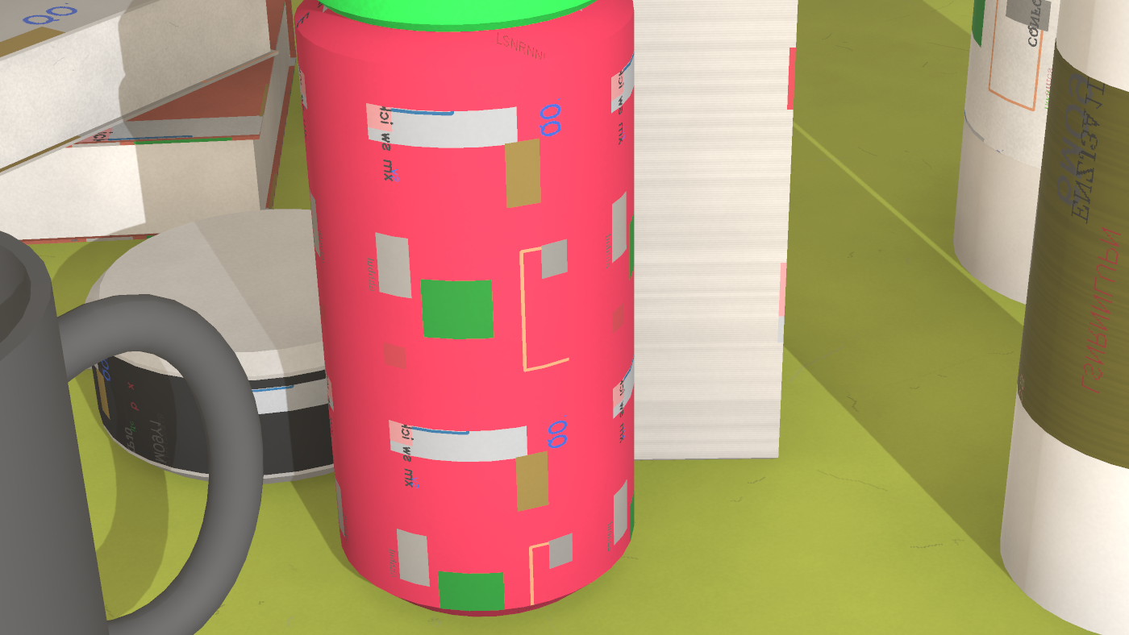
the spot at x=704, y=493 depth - 16.8 inches.
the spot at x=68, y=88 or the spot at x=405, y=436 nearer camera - The spot at x=405, y=436.
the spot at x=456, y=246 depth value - 13.4 inches.
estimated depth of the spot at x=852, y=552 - 16.0 inches.
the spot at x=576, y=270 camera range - 13.8 inches.
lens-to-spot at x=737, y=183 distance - 16.0 inches.
